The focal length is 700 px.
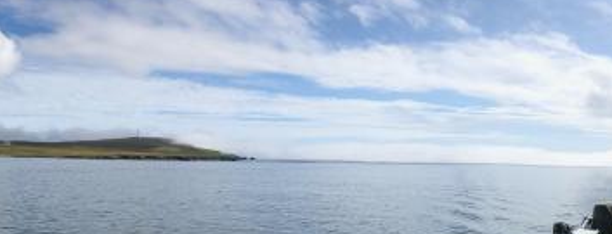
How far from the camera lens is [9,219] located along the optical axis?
42528 mm

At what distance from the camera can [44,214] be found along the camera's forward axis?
46629 mm

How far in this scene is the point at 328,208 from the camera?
59021 millimetres

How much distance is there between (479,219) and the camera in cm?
5085

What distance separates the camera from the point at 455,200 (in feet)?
232

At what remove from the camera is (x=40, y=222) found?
135 feet

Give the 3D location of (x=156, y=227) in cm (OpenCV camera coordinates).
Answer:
(-843, 637, 4053)

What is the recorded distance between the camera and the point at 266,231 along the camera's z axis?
40550 mm

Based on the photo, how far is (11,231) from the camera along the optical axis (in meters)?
36.6

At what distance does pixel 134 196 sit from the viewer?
6670 centimetres
